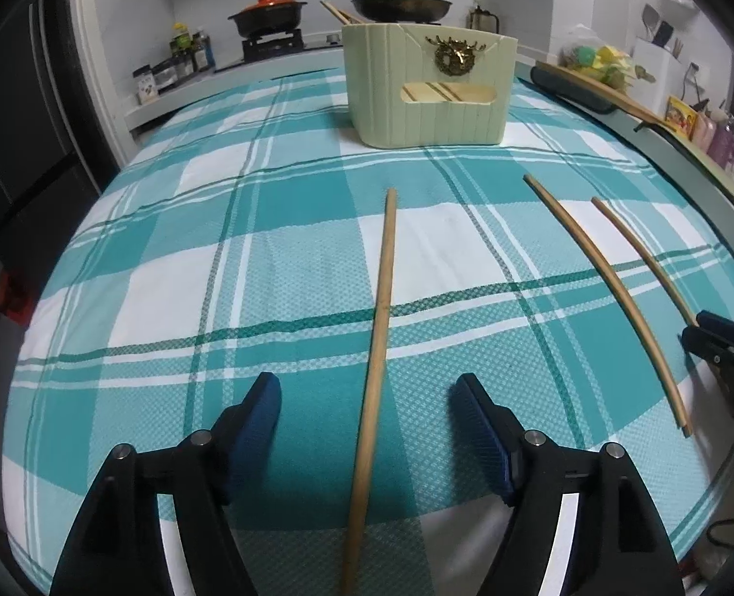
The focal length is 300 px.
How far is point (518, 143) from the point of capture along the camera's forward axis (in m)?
0.273

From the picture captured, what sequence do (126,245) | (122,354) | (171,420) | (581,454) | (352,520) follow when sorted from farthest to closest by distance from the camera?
1. (126,245)
2. (122,354)
3. (171,420)
4. (352,520)
5. (581,454)

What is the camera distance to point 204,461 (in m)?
0.062

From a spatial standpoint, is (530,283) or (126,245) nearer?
(530,283)

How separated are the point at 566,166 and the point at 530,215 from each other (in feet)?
0.443

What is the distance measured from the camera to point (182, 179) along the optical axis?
0.260 meters

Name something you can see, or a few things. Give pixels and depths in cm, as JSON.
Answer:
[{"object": "table", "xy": [175, 279], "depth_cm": 17.0}, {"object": "cream utensil holder", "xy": [431, 95], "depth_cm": 22.8}]

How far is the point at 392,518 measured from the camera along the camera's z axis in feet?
0.292

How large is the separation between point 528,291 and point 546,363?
0.045 metres

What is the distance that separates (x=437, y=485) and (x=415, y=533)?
0.021 m

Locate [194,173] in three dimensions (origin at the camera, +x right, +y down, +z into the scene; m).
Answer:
(-0.187, -0.135, 0.264)

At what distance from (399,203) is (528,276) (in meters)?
0.100

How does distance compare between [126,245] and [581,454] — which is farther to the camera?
[126,245]

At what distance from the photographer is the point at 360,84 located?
0.723 feet

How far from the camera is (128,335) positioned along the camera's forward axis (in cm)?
14.4

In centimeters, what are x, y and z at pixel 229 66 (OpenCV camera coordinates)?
(-36.7, -62.5, 55.9)

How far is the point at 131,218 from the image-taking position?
0.227 metres

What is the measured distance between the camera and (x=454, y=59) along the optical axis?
187mm
